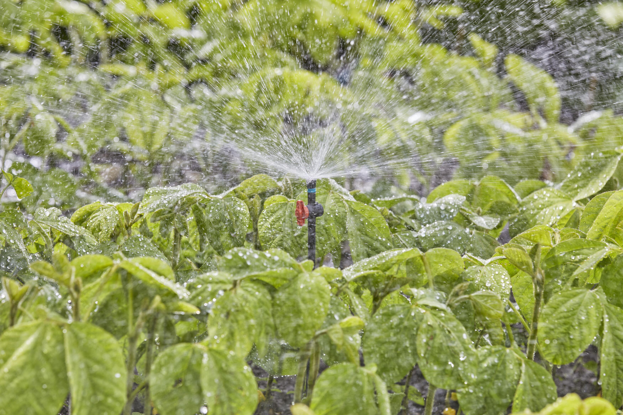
Is the green leaf at (x=260, y=265) at a shallower depth than the green stalk at (x=535, y=315)? Reply YES or NO. -> YES
Identify the one closer to the camera: the black plastic pipe or the leaf with water droplet at (x=569, y=325). -> leaf with water droplet
What's the depth to pixel (x=572, y=337)? Use cm. Leave out the unit. -> 57.6
